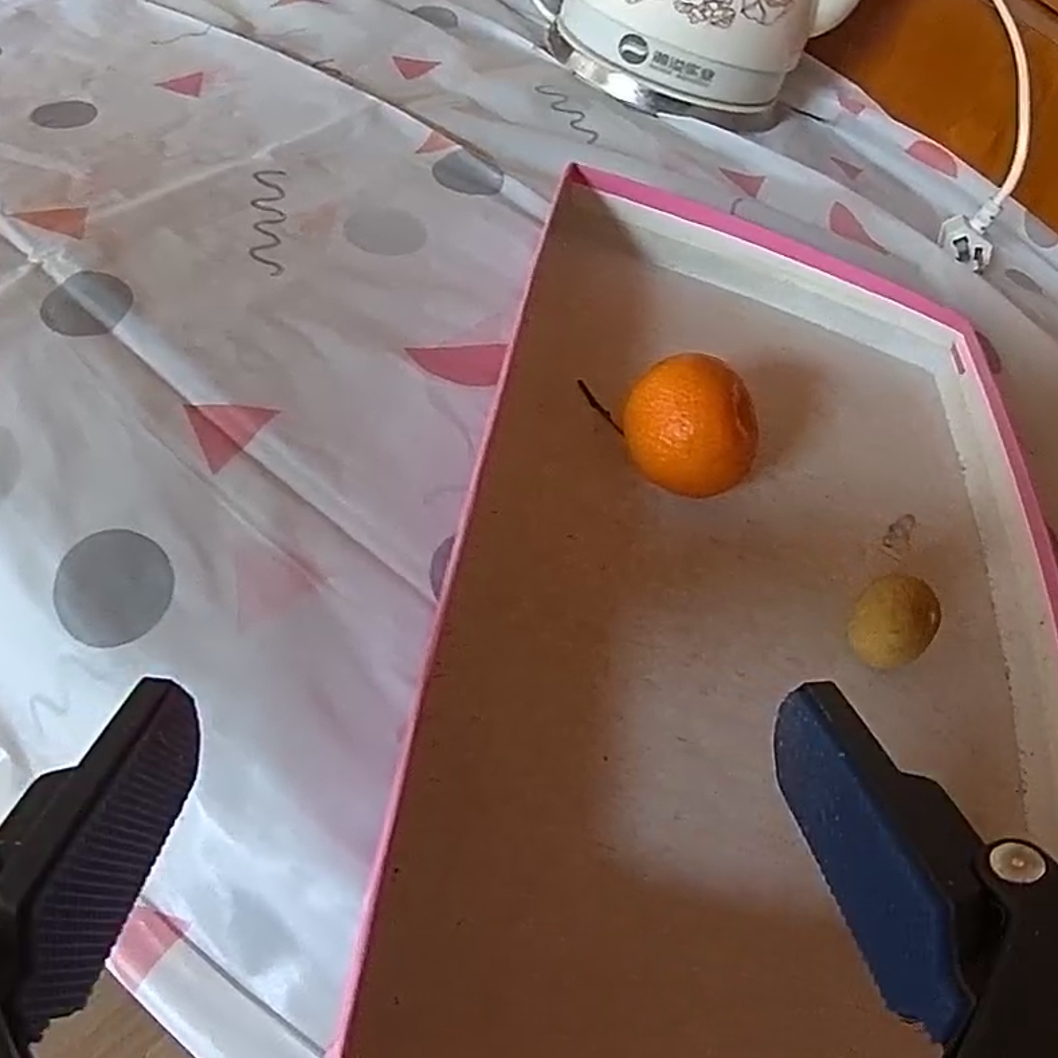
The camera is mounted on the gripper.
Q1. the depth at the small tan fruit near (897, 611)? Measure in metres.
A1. About 0.20 metres.

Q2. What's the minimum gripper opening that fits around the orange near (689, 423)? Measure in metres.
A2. About 0.04 metres.

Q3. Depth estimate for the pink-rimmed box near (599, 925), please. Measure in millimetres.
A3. About 153 millimetres.

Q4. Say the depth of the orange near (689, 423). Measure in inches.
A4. About 8 inches.

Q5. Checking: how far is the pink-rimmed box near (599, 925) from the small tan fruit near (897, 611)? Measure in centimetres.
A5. About 12 centimetres.

